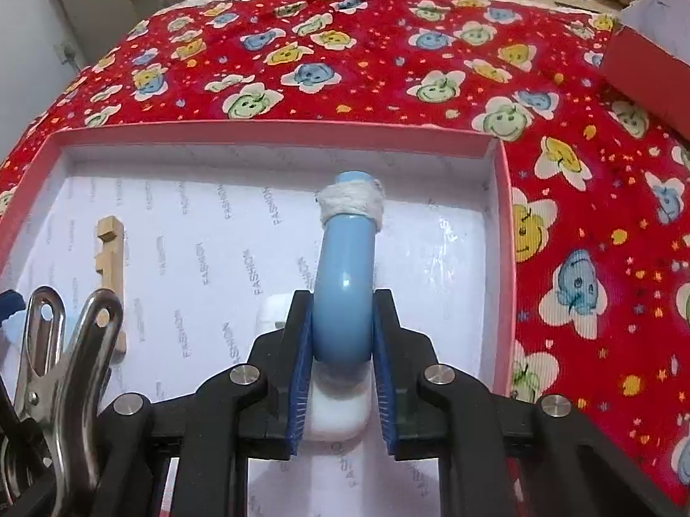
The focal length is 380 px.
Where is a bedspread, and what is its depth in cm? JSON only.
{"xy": [667, 306], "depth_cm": 12.5}
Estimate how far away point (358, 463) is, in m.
0.118
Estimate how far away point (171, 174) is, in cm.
20.5
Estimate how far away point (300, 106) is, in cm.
23.5
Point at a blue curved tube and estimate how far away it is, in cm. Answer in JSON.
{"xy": [343, 290], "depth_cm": 11.0}
